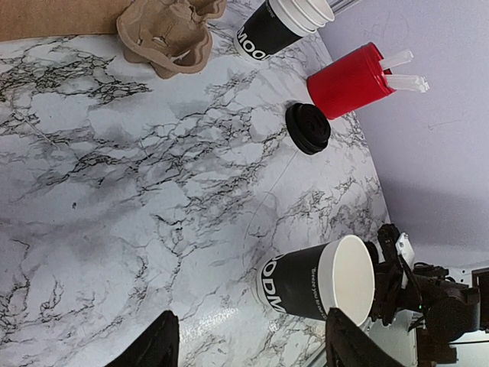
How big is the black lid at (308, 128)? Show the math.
True size ~ 8.7 cm
Endpoints: (293, 104), (322, 149)
Apparent size = sqrt((322 - 293)**2 + (149 - 104)**2) = 54 px
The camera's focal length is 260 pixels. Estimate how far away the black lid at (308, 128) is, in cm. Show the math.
Depth = focal length * true size / apparent size = 260 * 8.7 / 54 = 41.9 cm
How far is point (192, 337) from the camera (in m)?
0.213
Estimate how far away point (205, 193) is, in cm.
26.6
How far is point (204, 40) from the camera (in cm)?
26.3
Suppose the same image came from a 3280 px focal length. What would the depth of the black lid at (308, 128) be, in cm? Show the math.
Depth = focal length * true size / apparent size = 3280 * 8.7 / 54 = 528.4 cm
